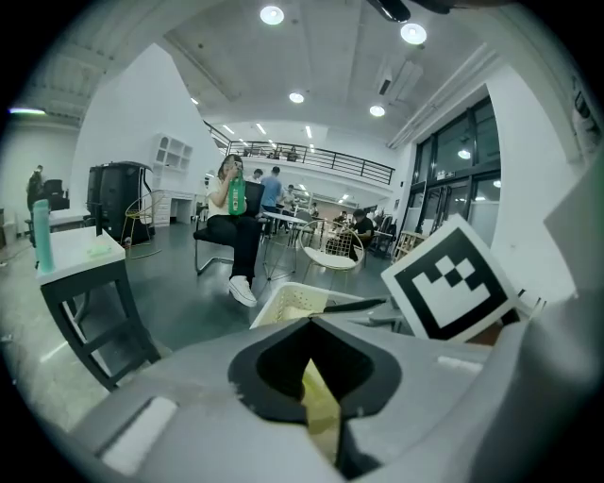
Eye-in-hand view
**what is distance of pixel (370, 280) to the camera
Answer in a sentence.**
Pixel (370, 280) sits 206.8 centimetres from the camera.

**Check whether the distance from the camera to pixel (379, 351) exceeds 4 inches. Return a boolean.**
False

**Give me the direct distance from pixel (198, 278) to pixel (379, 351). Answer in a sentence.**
The estimated distance from pixel (379, 351) to pixel (198, 278) is 148.7 centimetres.

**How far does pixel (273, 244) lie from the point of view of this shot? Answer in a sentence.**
Pixel (273, 244) is at a depth of 273.1 centimetres.

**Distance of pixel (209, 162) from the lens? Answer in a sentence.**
Along the camera's viewing axis, pixel (209, 162) is 337.0 centimetres out.

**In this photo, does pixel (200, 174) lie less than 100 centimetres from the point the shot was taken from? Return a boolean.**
False

